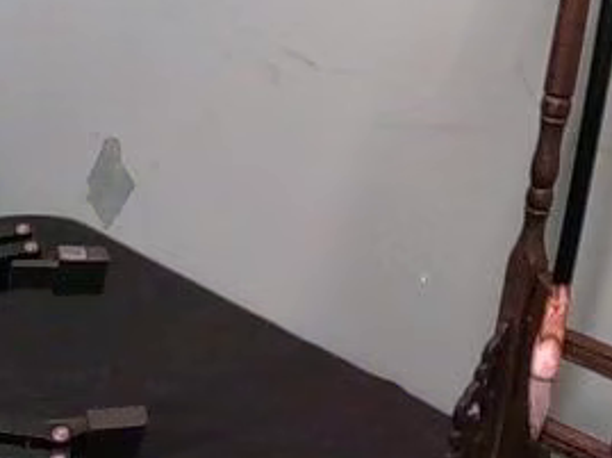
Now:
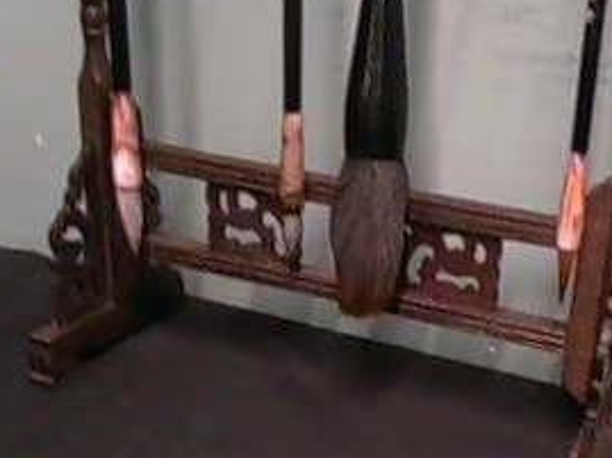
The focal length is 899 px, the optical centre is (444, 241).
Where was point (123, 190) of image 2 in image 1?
[539, 379]
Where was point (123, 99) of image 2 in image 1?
[562, 291]
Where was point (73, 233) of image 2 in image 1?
[475, 409]
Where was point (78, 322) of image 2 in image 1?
out of view
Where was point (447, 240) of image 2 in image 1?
out of view
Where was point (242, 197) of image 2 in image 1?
out of view
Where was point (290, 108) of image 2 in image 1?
out of view
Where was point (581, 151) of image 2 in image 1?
out of view
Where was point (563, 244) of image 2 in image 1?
out of view
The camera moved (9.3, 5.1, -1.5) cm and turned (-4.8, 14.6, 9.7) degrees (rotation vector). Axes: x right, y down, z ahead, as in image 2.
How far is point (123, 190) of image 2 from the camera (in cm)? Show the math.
Same point in image 1: (539, 379)
Lens distortion: small
With the camera's turn undone = (539, 379) rotated by (4.8, -14.6, -9.7) degrees = (325, 305)
Parallax in x = 325 - 123 = 202 px
Pixels from centre = 325 - 444 = -119 px
Depth = (focal length * move right - pixels from centre * move ahead) / parallax = (899 * 9.3 - (-119) * (-1.5)) / 202 = (8360.7 - 178.5) / 202 = 8182.2 / 202 = 40.5 cm
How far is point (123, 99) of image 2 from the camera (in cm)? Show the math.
Same point in image 1: (562, 291)
Lens distortion: small
With the camera's turn undone = (562, 291) rotated by (4.8, -14.6, -9.7) degrees = (333, 214)
Parallax in x = 333 - 123 = 210 px
Pixels from centre = 333 - 444 = -111 px
Depth = (focal length * move right - pixels from centre * move ahead) / parallax = (899 * 9.3 - (-111) * (-1.5)) / 210 = (8360.7 - 166.5) / 210 = 8194.2 / 210 = 39.0 cm
